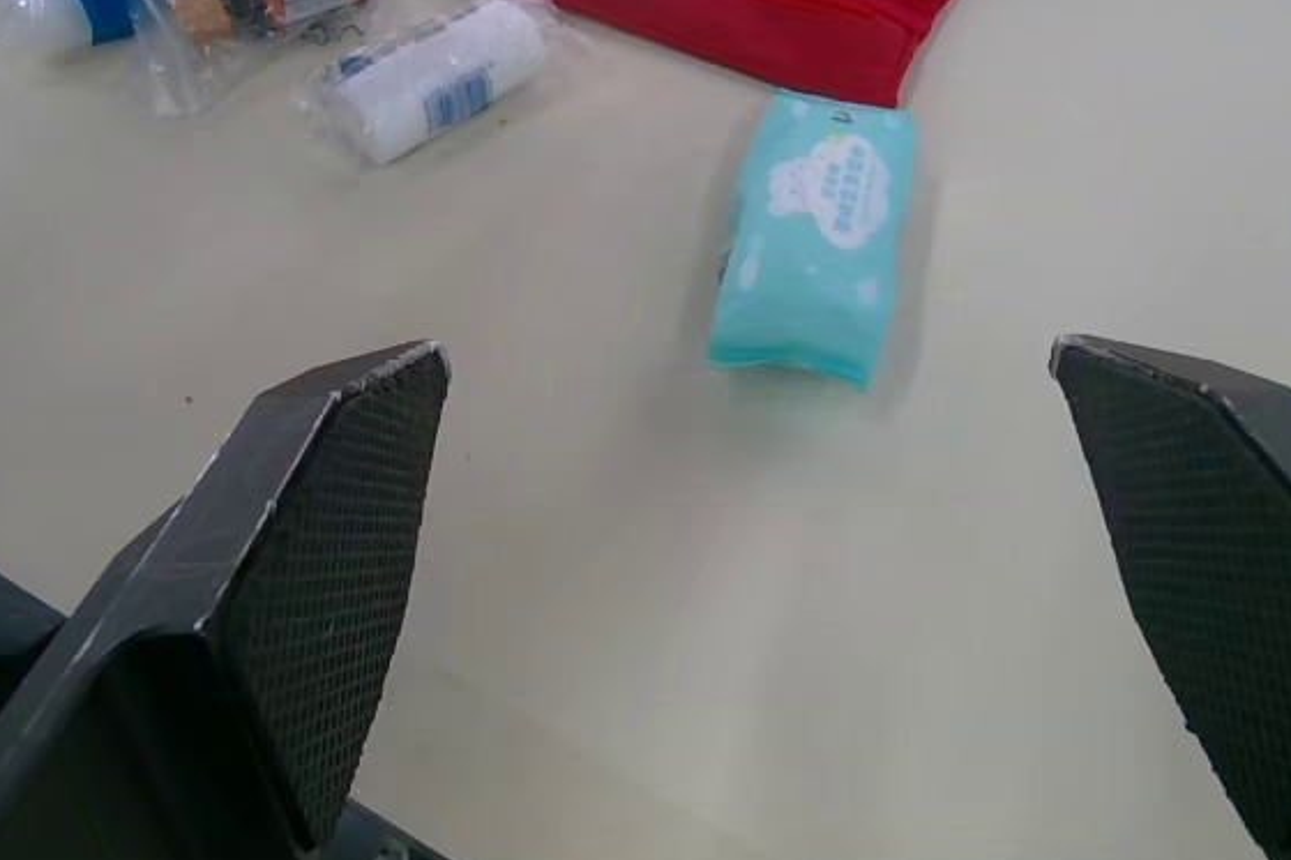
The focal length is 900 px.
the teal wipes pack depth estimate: 22 cm
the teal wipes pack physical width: 4 cm
